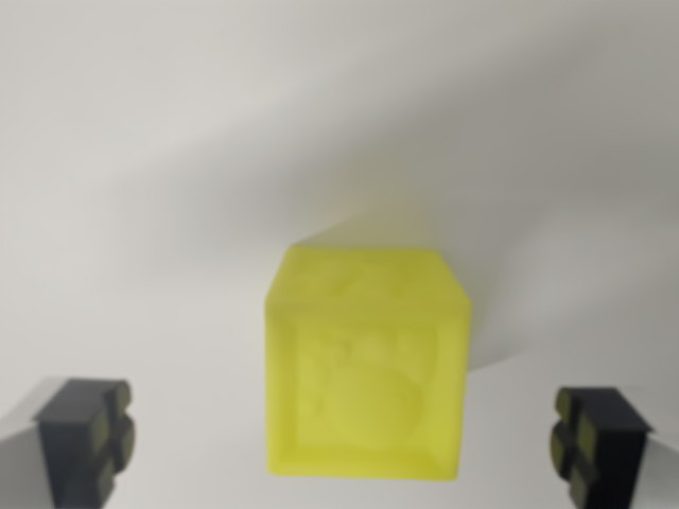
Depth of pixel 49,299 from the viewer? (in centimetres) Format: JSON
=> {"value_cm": 19.5}
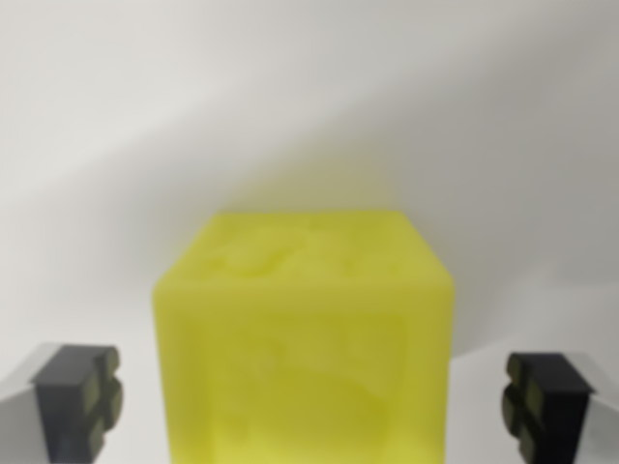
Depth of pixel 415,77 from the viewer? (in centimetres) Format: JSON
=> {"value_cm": 12.7}
